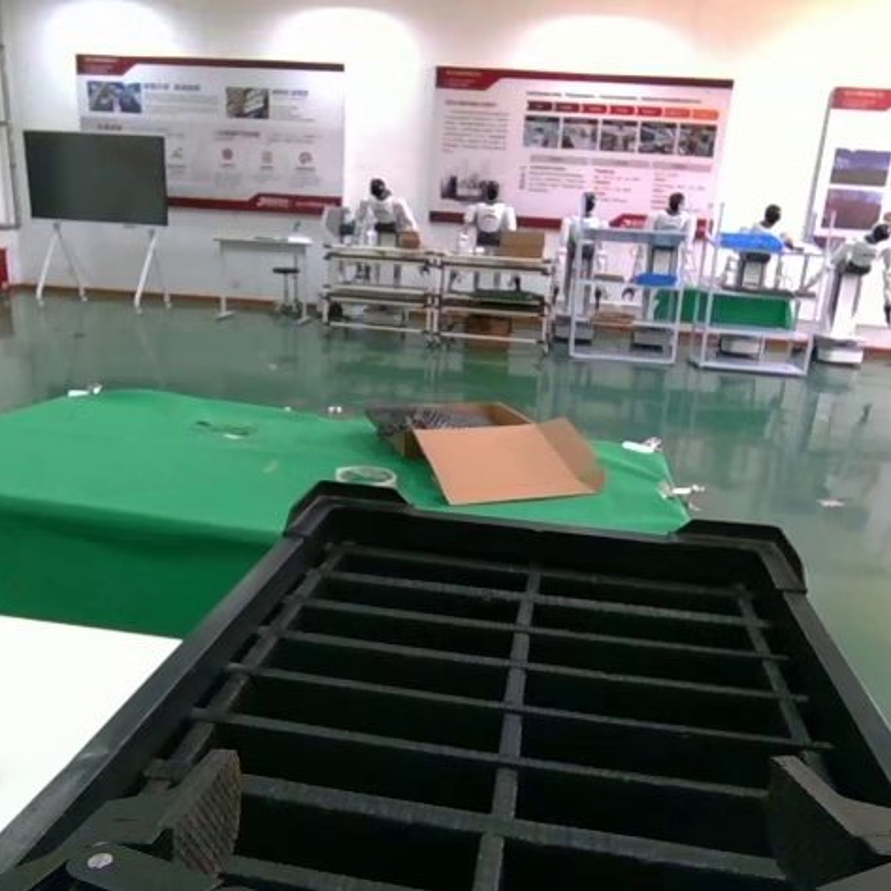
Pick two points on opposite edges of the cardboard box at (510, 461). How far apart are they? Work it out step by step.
Actual size ≈ 26.4 cm
Endpoints: (433, 468), (594, 455)
Size in the image = √((594 − 433)² + (468 − 455)²) = 162 px
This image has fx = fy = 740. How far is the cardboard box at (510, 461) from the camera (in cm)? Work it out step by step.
Depth = focal length × actual size ÷ size in the image = 740 × 26.4 ÷ 162 = 120.6 cm
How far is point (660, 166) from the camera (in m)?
6.38
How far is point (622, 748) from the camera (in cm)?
33.5
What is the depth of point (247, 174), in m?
6.92
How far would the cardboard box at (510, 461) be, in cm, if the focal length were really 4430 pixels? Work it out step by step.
Depth = focal length × actual size ÷ size in the image = 4430 × 26.4 ÷ 162 = 721.9 cm
